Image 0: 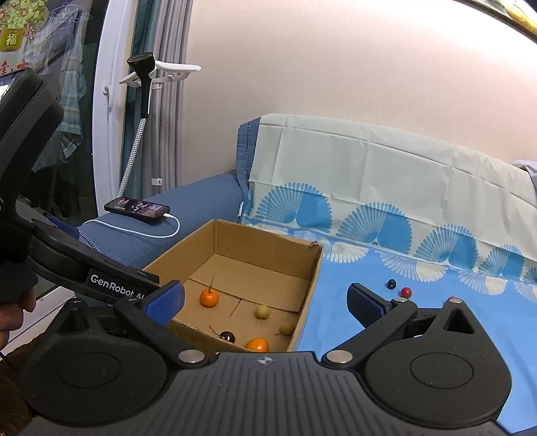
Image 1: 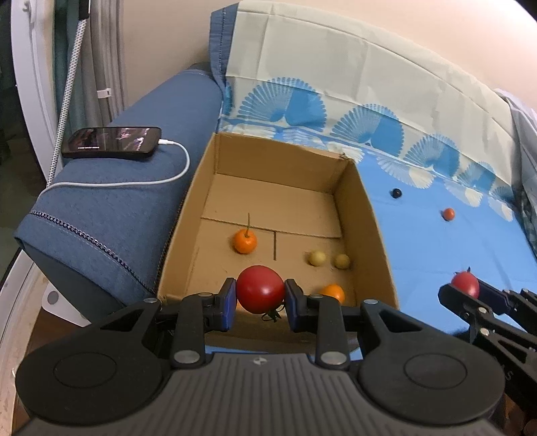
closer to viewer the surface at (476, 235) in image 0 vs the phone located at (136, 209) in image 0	phone located at (136, 209) in image 0
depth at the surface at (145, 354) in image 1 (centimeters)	6
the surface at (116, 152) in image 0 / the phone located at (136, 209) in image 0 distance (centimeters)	76
